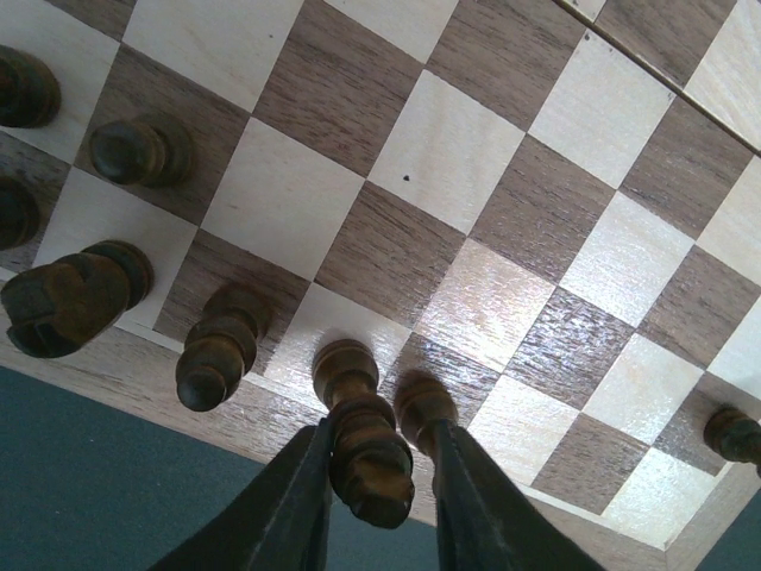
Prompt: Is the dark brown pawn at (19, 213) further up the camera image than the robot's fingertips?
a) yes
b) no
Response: a

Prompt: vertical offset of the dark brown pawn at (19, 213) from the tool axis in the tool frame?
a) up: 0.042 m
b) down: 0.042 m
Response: a

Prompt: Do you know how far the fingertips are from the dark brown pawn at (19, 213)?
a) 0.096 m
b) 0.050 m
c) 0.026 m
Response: a

